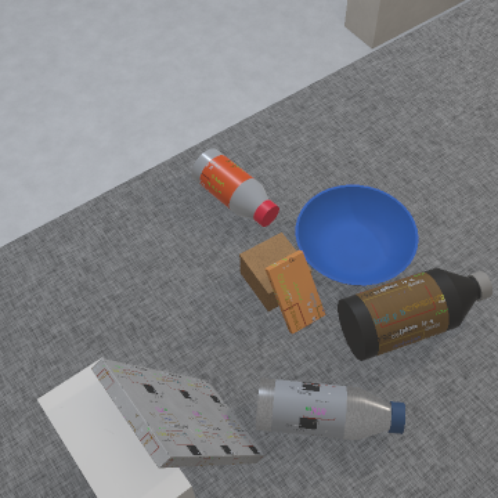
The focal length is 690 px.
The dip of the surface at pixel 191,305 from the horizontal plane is 0°.
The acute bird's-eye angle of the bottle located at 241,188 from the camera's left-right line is 45°.
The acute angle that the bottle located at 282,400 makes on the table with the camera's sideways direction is 7°.
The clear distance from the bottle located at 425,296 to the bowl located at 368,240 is 0.007 meters.
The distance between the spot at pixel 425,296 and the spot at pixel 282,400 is 0.179 meters.
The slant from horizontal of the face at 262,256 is 0°.
